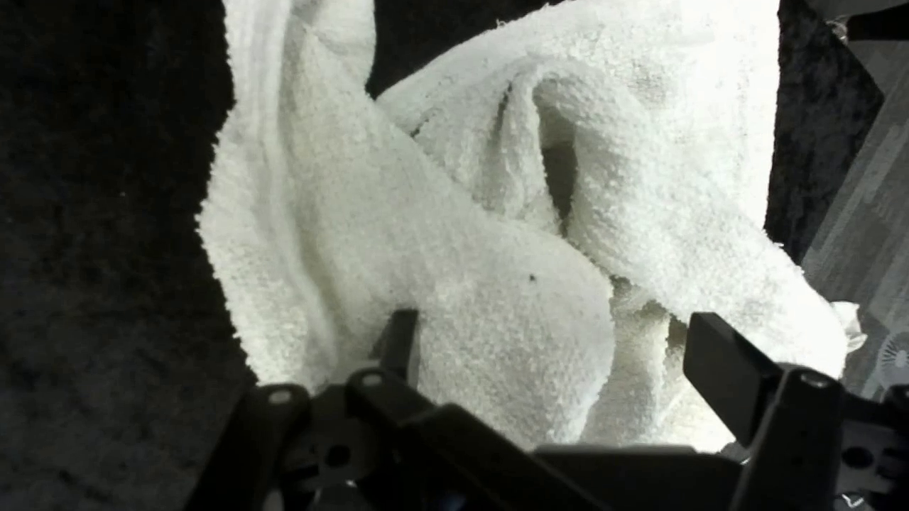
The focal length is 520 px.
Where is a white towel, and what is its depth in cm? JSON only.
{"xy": [380, 210], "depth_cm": 15.1}
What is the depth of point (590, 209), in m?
0.163
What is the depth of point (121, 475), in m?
0.164
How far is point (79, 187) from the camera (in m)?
0.150
